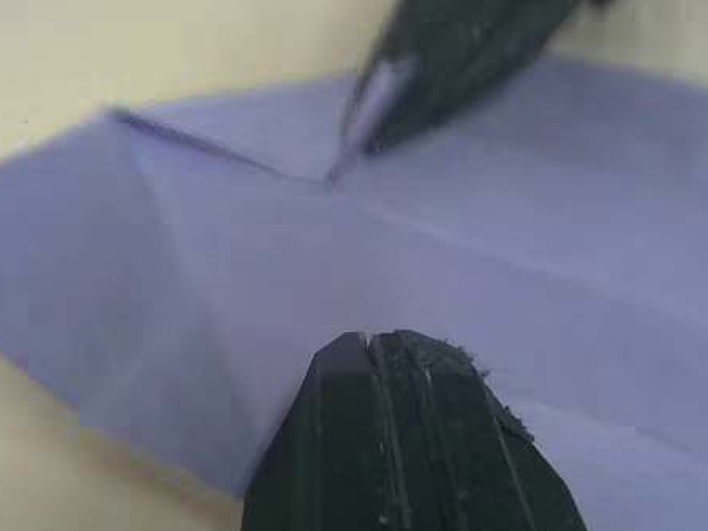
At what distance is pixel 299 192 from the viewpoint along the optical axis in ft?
0.402

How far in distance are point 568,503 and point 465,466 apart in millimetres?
12

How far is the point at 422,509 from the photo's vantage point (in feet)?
0.184

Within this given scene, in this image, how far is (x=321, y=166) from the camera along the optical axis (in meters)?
0.127

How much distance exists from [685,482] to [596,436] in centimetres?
1.6

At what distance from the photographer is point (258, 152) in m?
0.124

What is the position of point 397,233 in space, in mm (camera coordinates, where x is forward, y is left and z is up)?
(125, -9, 6)

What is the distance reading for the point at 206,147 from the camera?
0.397ft

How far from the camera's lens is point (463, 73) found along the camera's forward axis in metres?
0.125

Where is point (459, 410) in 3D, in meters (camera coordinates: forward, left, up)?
(0.067, -0.011, -0.016)

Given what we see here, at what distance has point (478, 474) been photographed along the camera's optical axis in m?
0.060

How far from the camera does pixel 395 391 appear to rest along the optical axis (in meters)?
0.068

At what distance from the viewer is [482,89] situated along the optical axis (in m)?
0.128

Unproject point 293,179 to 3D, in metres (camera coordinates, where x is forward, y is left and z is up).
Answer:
(0.124, 0.012, 0.017)
